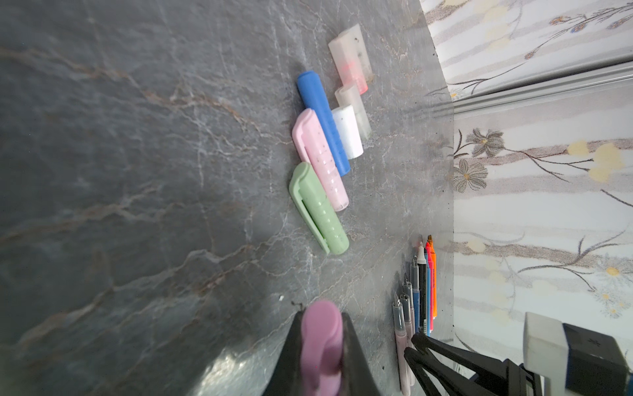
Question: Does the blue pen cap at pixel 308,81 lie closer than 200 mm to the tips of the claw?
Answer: yes

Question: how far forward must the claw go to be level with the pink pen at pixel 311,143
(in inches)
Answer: About 2.0 in, forward only.

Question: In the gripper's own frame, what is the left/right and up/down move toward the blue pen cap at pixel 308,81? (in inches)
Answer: Move the gripper 0.3 in left and 3.4 in up.

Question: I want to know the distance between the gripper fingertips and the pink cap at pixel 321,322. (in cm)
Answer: About 1.8 cm straight-line.

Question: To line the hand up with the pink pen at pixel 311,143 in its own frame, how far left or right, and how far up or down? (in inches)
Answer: Aligning the claw with the pink pen at pixel 311,143 in the gripper's frame takes 0.2 in left and 2.3 in up.

